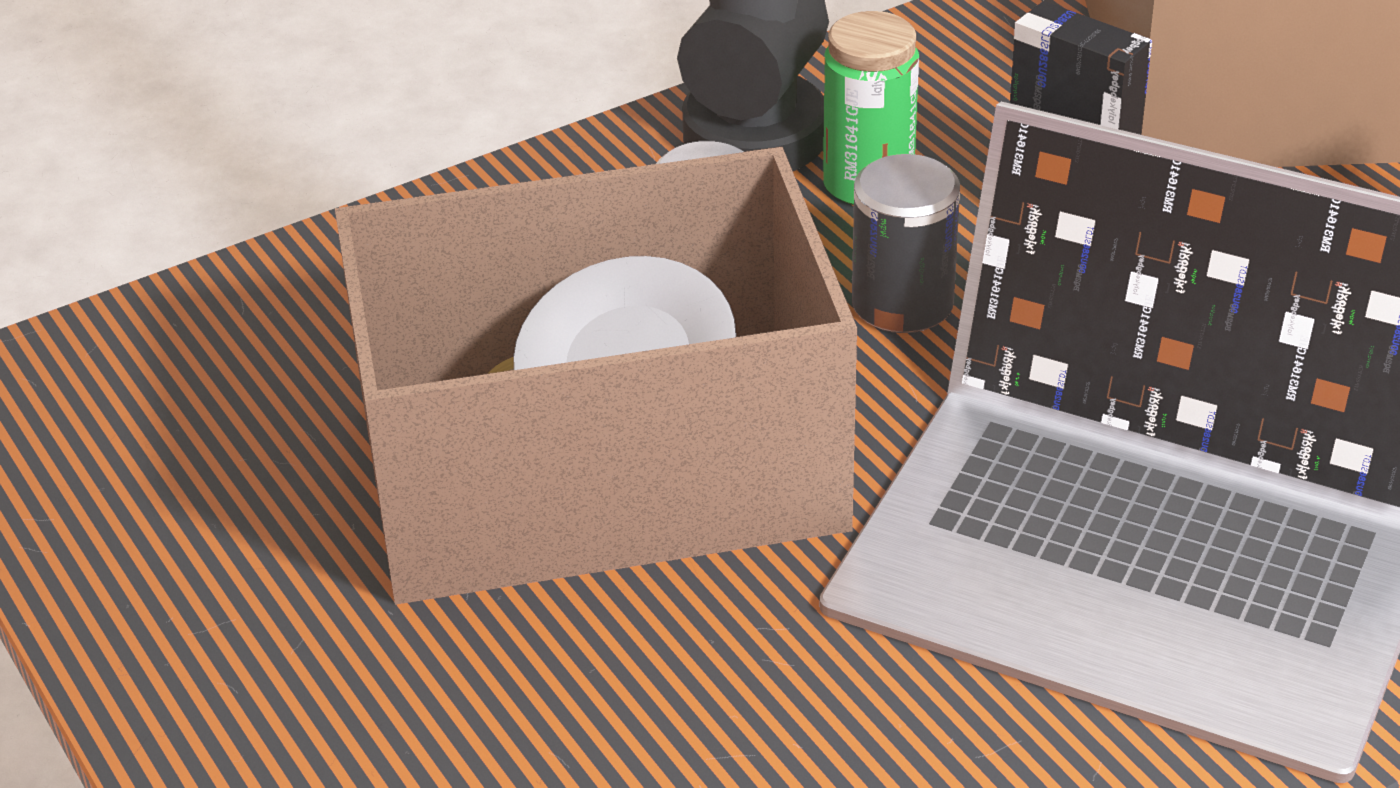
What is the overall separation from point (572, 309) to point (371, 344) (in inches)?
5.81

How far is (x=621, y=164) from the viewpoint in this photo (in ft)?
6.304

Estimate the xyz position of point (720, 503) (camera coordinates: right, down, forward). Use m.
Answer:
(0.013, 0.070, 1.554)

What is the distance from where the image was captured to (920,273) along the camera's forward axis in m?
1.712

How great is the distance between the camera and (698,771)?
4.723 ft

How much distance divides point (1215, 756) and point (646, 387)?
403 mm

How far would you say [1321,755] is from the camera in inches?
55.99

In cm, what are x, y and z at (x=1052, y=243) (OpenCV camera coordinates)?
(23.3, -9.9, 161.2)

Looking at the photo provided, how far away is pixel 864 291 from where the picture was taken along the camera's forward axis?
1.740 m

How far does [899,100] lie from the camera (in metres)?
1.807

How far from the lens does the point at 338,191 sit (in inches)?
117.14

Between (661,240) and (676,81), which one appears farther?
(676,81)

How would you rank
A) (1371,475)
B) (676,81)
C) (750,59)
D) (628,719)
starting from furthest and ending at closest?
1. (676,81)
2. (750,59)
3. (1371,475)
4. (628,719)

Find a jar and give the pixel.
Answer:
[867, 96]

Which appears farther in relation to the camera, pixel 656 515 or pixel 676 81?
pixel 676 81

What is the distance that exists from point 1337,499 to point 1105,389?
16.6 centimetres

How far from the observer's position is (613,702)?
4.867 feet

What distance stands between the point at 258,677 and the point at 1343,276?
0.723 meters
